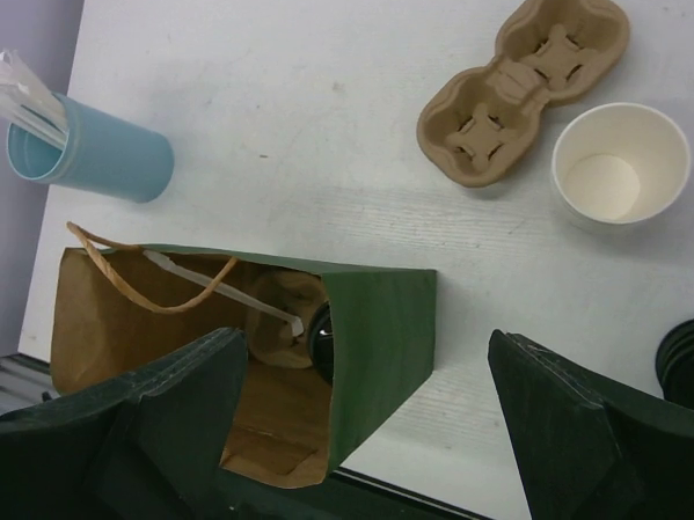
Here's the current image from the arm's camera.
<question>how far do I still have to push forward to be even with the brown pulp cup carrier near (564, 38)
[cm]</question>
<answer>~36.7 cm</answer>
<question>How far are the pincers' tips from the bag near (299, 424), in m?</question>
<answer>~0.231 m</answer>
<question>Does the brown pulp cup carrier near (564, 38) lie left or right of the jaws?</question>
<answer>Right</answer>
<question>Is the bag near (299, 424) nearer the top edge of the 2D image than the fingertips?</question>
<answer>No</answer>
